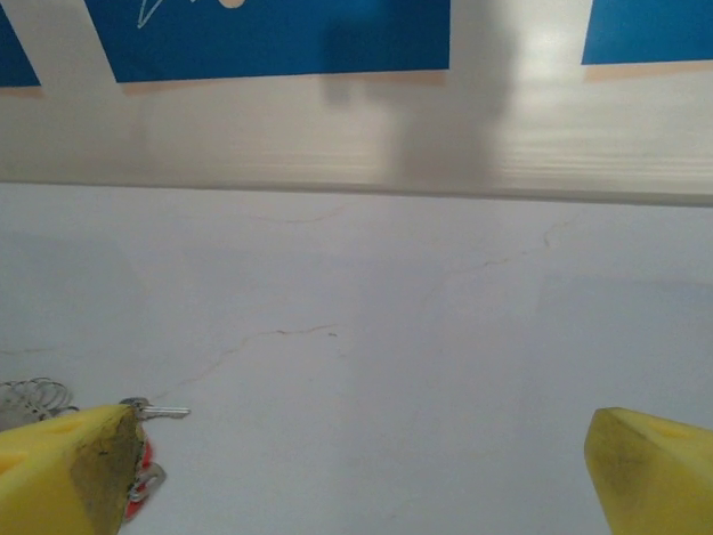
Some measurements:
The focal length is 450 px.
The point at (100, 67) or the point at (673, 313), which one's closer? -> the point at (673, 313)
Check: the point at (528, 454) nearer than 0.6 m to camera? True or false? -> true
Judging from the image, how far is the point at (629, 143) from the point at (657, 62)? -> 0.077 m
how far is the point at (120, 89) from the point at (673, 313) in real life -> 0.643 m
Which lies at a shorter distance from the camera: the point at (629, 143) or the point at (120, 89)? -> the point at (629, 143)
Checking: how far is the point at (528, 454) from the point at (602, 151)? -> 0.349 m
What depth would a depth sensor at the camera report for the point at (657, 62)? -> 0.408 m
